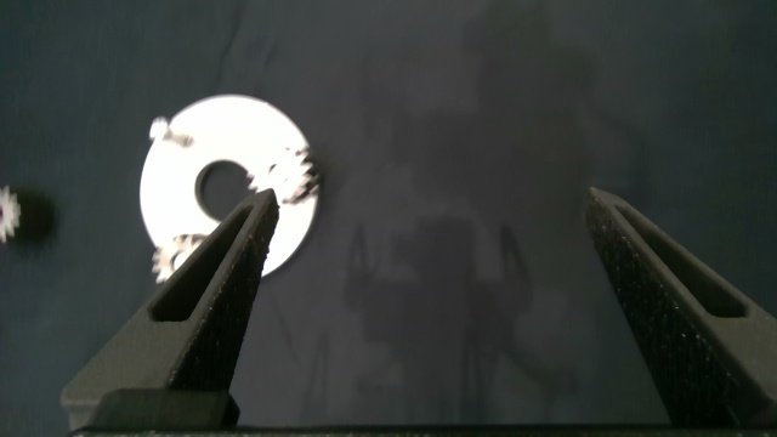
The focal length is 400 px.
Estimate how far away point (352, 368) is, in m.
0.29
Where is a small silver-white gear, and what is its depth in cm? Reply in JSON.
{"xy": [9, 205], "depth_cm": 29.6}
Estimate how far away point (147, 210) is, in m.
0.30
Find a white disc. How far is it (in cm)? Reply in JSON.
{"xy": [236, 129], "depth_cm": 29.7}
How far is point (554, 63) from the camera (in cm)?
27.7
